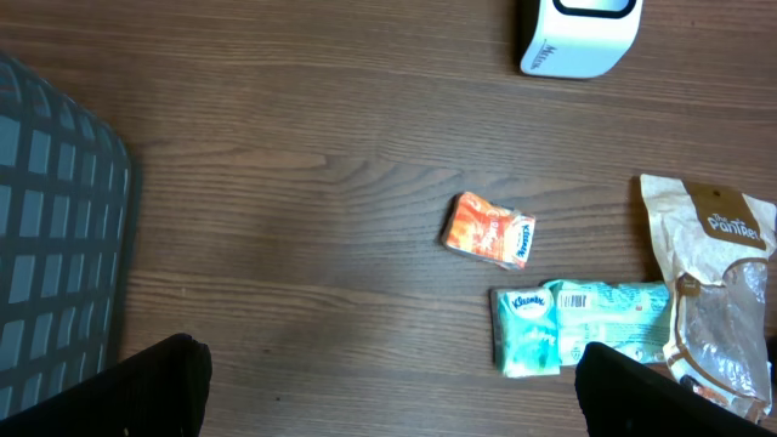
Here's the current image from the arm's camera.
What's the distance from the claw tips to the small orange box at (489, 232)?
Answer: 0.268m
From fingertips to the grey gridded bin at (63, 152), what's the distance?
Answer: 0.257m
Estimate the left/right move needed to align the gripper with the teal packet at (522, 307).
Answer: right: 0.116m
Along the approach vector, what's the offset from the TCP to the teal packet at (522, 307)?
Answer: 0.206m
